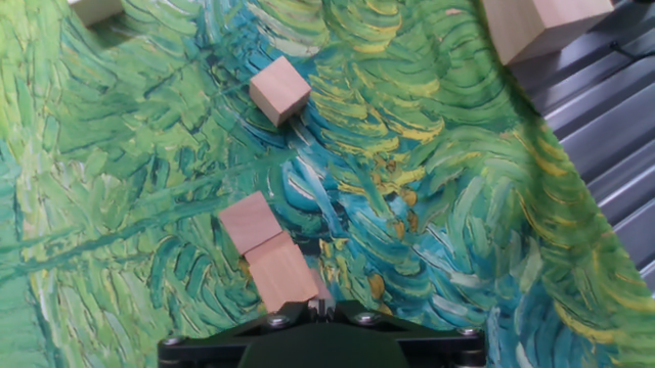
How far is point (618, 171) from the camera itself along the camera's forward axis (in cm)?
37.4

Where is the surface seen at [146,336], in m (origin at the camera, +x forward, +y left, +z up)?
(0.293, 0.116, -0.099)

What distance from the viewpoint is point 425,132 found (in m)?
0.350

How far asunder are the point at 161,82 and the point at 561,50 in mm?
319

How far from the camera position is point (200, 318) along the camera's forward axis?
30.0 cm

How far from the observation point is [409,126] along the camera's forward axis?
0.349 metres

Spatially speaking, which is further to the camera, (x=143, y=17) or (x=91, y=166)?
(x=143, y=17)

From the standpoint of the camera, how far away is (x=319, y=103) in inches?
13.43

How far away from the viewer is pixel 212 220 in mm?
312

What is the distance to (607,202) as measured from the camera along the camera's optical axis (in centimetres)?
36.7

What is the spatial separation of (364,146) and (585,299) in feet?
0.656

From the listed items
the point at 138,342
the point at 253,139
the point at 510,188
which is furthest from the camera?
the point at 510,188

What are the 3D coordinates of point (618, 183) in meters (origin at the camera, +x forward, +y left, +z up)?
(0.372, -0.231, -0.003)

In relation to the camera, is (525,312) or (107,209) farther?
(525,312)

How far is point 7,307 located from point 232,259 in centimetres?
13.7

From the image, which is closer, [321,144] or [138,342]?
[138,342]

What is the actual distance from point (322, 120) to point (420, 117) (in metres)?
0.075

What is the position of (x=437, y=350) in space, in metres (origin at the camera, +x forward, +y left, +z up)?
(0.122, -0.028, -0.045)

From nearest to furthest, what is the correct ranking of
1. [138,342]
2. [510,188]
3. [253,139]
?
[138,342] < [253,139] < [510,188]

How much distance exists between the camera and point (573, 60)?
0.387 m

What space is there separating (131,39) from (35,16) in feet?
0.212

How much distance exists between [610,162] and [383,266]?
20.9cm

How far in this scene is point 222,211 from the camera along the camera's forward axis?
11.38 inches
